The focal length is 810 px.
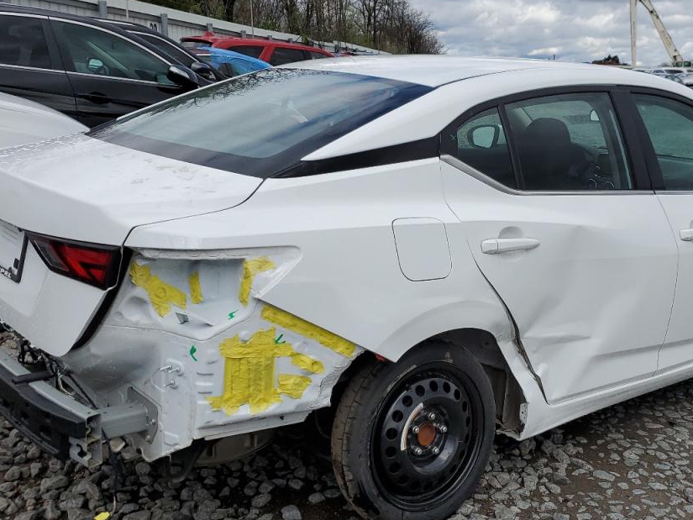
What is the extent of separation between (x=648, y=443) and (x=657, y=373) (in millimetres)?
365

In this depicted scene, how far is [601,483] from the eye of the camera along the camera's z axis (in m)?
3.22

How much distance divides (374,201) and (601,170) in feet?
3.90

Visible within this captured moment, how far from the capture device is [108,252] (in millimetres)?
2274

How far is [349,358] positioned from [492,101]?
3.71 ft

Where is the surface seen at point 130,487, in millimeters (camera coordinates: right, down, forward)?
(-806, 856, 3123)

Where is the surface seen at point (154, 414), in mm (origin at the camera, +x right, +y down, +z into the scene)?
(-538, 438, 2347)

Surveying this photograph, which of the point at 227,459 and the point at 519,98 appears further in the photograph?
the point at 519,98

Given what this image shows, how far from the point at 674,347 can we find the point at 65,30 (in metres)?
4.64

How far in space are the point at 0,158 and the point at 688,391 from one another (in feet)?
11.2

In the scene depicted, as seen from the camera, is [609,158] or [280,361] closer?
[280,361]

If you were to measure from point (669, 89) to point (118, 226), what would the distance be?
2511 millimetres

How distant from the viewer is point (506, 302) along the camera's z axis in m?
2.78

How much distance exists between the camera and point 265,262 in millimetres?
2274

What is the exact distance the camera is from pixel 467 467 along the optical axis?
293cm

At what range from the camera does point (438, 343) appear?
2.68 metres

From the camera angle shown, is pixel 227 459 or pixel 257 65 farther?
pixel 257 65

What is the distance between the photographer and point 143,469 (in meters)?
3.25

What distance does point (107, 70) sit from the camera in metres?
6.11

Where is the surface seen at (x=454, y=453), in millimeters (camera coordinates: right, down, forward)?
(388, 692, 2870)

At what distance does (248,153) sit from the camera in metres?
2.68

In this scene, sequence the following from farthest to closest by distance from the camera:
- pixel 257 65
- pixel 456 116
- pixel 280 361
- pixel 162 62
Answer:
1. pixel 257 65
2. pixel 162 62
3. pixel 456 116
4. pixel 280 361

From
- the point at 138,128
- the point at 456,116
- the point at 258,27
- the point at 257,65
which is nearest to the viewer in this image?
the point at 456,116
